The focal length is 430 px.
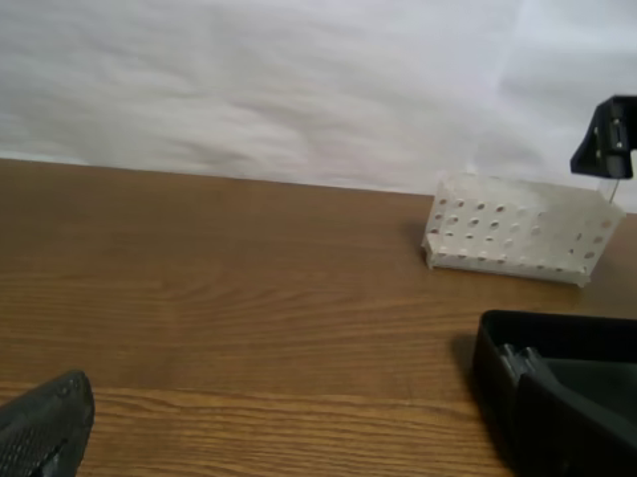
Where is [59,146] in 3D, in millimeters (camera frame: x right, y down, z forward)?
(-371, -132, 596)

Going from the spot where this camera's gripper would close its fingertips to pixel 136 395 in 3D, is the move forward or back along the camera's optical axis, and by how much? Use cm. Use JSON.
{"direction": "forward", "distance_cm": 19.2}

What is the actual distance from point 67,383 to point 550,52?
2.154ft

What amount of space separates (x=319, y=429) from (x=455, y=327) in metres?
0.174

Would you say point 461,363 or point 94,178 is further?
point 94,178

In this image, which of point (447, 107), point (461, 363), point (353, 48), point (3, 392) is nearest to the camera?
point (3, 392)

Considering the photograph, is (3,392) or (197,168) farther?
(197,168)

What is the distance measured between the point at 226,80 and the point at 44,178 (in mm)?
275

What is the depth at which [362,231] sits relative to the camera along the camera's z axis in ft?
1.755

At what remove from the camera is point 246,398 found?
0.299 metres

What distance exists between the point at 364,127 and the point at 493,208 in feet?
0.736

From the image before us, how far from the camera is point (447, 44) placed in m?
0.556

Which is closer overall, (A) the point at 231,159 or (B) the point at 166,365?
(B) the point at 166,365

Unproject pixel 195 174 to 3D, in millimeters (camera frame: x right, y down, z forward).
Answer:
(-181, -95, 625)

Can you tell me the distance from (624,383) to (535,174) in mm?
374

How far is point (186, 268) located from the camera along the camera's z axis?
0.422 m

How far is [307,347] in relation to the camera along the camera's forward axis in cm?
34.9

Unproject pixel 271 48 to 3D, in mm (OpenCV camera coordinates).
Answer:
(-61, -244, 547)

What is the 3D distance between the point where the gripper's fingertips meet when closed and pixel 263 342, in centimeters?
25.9

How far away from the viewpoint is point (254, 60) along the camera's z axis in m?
0.553

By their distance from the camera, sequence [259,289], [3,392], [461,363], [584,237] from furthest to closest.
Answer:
[584,237] > [259,289] > [461,363] > [3,392]

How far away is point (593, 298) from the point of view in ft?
1.538

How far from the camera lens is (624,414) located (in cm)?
33.2

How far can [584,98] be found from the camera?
601mm

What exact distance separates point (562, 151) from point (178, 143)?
556 mm

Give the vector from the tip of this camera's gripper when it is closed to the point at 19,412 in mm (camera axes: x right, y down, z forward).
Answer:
(-48, -6, -25)

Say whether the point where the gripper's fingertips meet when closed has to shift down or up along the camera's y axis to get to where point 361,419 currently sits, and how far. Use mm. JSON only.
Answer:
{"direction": "down", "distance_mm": 89}
